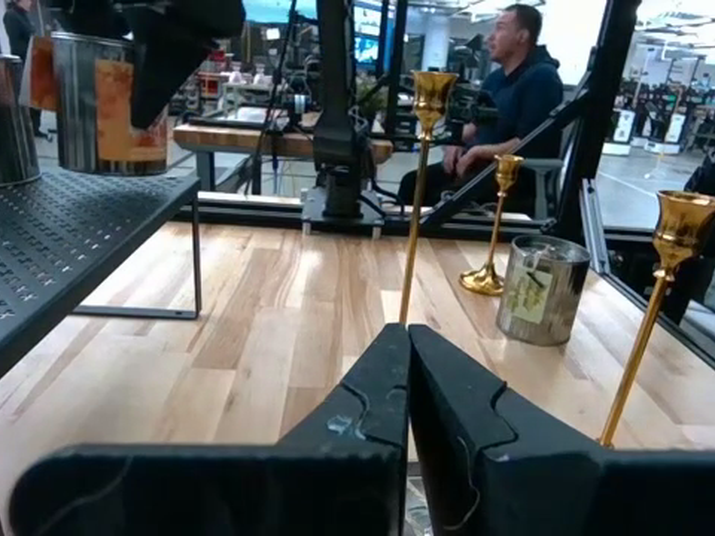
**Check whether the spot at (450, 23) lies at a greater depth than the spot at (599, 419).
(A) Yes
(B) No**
(A)

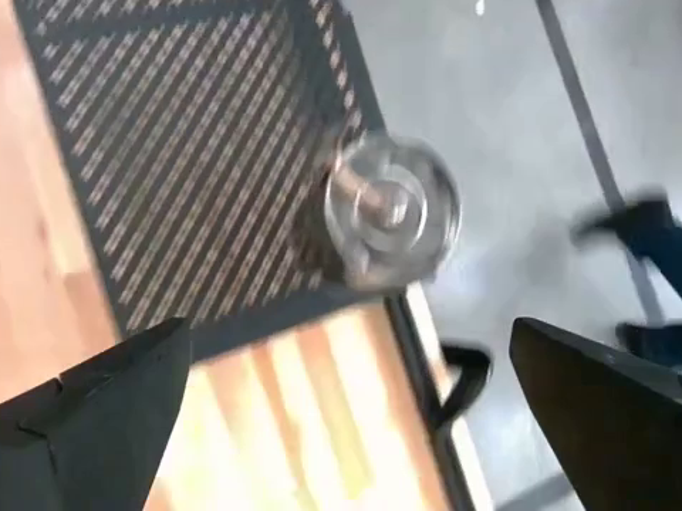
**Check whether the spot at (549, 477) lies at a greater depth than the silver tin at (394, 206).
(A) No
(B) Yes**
(B)

